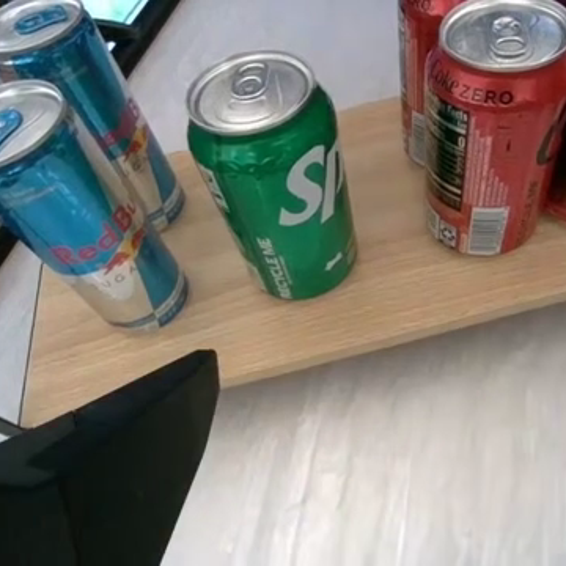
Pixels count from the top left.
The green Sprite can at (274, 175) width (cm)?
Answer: 6.0
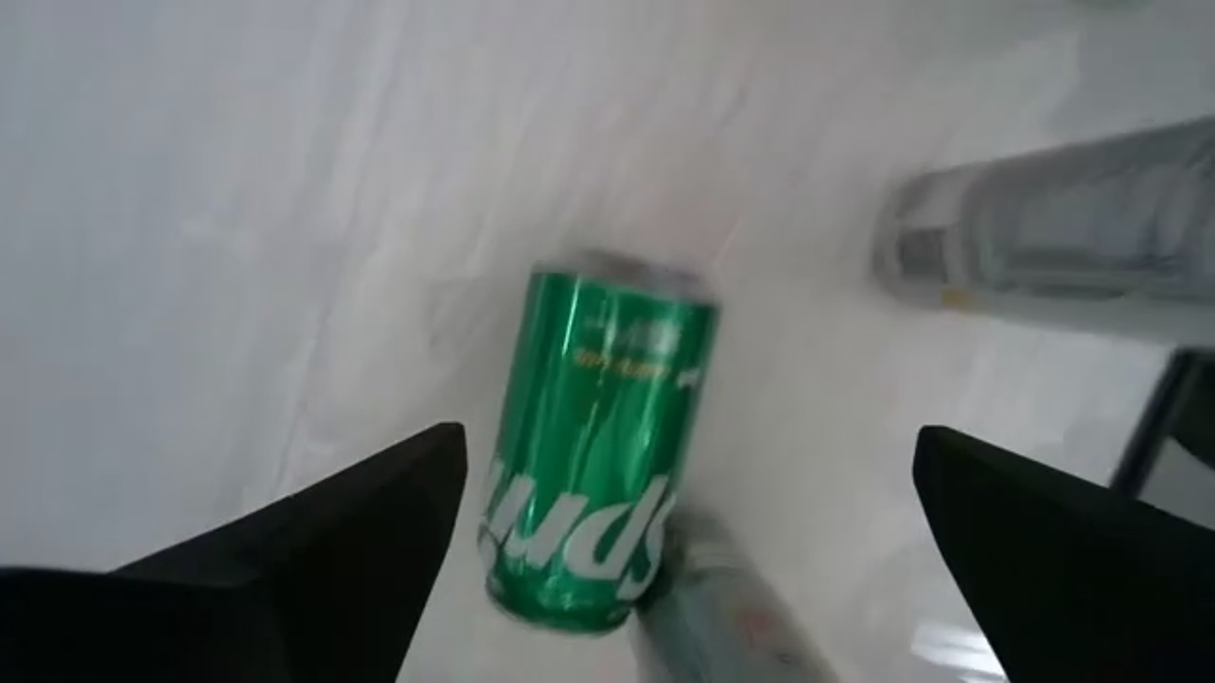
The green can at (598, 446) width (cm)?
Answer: 5.7
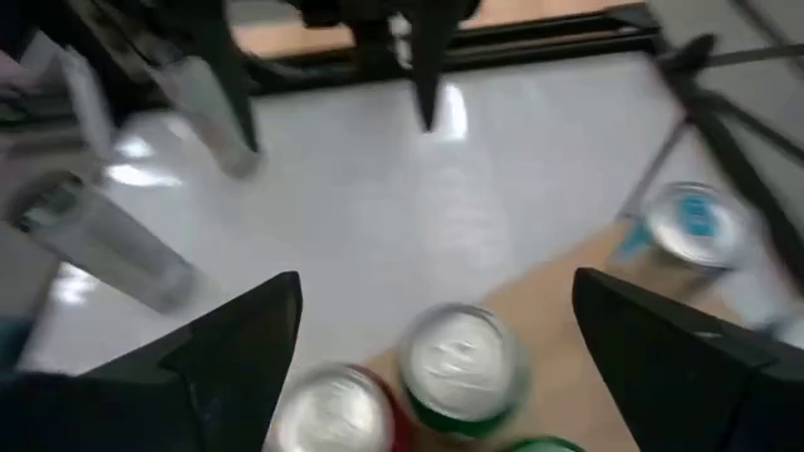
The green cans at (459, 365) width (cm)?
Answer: 6.0
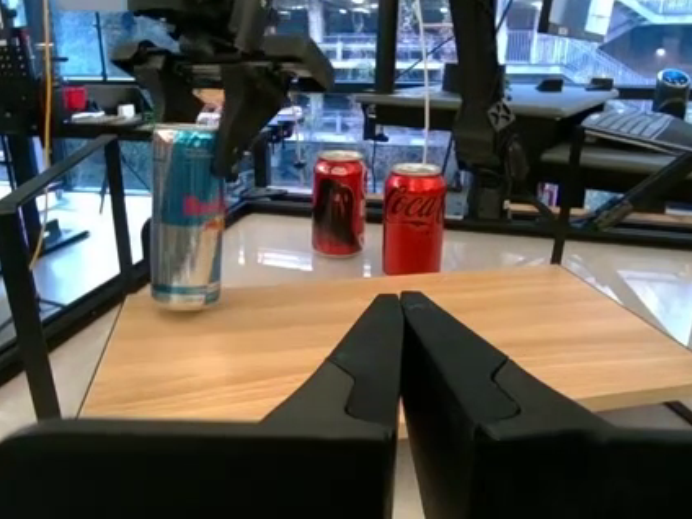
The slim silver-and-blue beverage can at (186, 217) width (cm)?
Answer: 5.0
